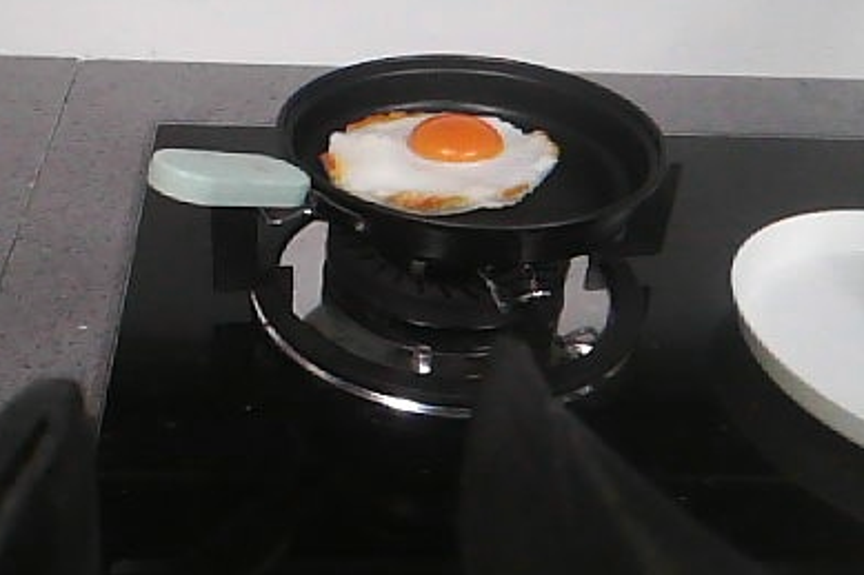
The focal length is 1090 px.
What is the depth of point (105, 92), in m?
0.696
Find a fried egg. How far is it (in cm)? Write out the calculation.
Position in the image: (412, 160)
Edges: (323, 163), (556, 163)
Size in the image = 556 - 323 = 233 px
Physical size: about 10.2 cm
Distance = focal length * physical size / size in the image = 1090 * 10.2 / 233 = 47.7 cm
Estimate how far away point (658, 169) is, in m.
0.444
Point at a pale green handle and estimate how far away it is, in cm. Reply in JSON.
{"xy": [194, 176], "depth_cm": 36.7}
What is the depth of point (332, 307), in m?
0.478
